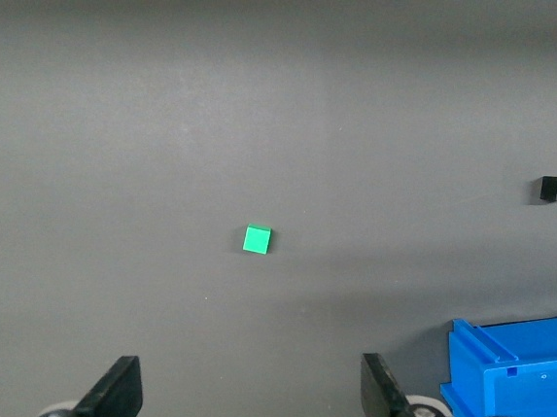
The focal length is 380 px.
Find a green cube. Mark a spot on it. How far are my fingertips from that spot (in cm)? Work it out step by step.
Where the fingertips would meet: at (252, 379), depth ≈ 16.4 cm
Green cube: at (257, 239), depth ≈ 58.7 cm
Forward = object depth - fingertip depth = 58.7 - 16.4 = 42.3 cm
Right of the fingertips ≈ -1.9 cm
Down from the fingertips ≈ -5.9 cm
Total distance = √(forward² + right² + down²) = √(42.3² + (-1.9)² + (-5.9)²) = 42.8 cm
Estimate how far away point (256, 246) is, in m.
0.59
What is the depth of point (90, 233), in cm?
59.6
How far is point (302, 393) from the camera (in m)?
0.64
